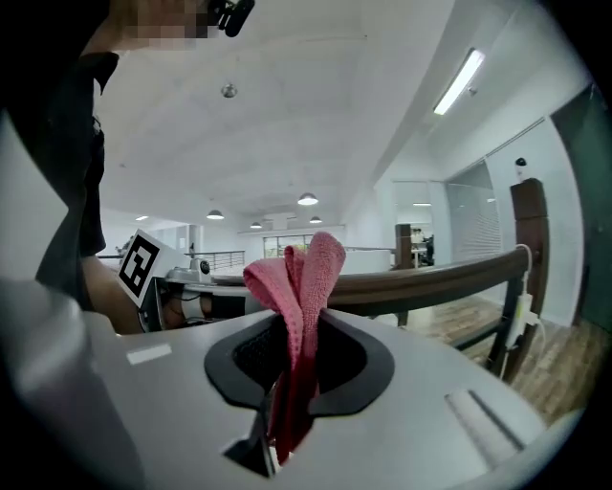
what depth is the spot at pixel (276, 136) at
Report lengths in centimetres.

~256.5 cm

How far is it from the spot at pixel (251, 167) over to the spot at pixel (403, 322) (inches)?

~169.8 in

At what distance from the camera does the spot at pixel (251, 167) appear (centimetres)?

~341.8 cm

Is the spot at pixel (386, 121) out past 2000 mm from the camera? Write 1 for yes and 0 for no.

0

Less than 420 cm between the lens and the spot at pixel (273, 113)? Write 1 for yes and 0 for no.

1

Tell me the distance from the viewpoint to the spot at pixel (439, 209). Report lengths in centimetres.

~214.2 cm

